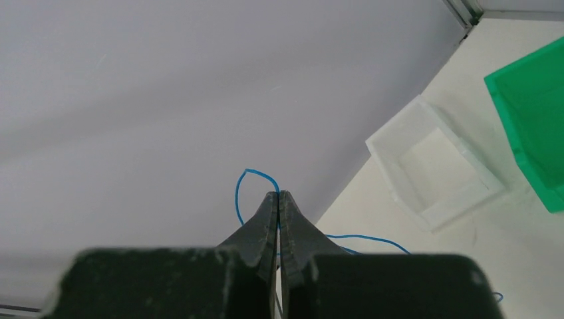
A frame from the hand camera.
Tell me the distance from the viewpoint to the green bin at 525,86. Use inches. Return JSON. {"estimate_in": 14.3}
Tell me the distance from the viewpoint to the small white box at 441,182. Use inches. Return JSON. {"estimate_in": 17.1}
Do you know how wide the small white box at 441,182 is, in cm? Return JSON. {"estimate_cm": 12.0}
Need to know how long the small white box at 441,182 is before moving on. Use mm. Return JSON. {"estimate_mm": 182}
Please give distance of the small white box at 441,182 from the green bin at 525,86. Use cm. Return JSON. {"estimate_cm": 16.4}
